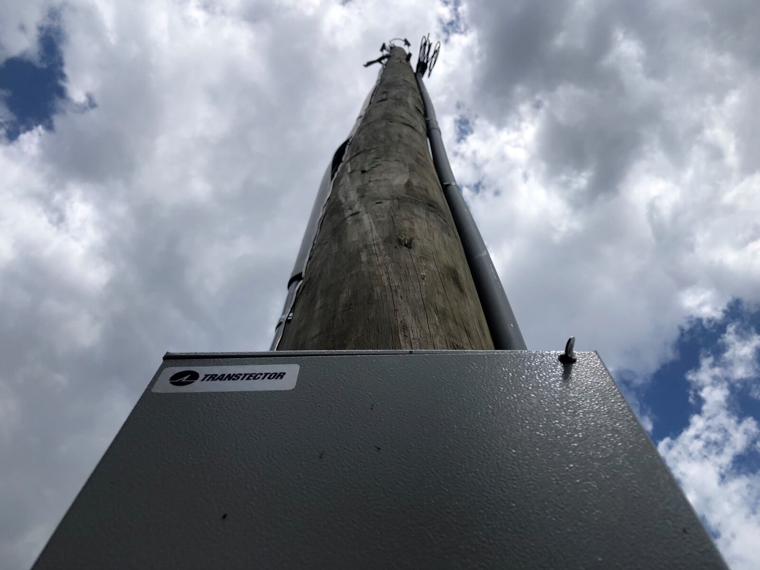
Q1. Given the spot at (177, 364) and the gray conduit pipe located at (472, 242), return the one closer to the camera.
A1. Comparing how far the spot at (177, 364) and the gray conduit pipe located at (472, 242) are from the camera, the nearer is the spot at (177, 364).

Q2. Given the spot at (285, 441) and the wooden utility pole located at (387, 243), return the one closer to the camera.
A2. Comparing how far the spot at (285, 441) and the wooden utility pole located at (387, 243) are from the camera, the nearer is the spot at (285, 441).

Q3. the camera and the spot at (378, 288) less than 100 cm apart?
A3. no

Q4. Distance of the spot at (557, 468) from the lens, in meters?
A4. The z-distance from the camera to the spot at (557, 468) is 1.498 m.

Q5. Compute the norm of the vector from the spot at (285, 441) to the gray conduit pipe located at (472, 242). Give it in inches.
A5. distance from the spot at (285, 441) to the gray conduit pipe located at (472, 242) is roughly 88.5 in

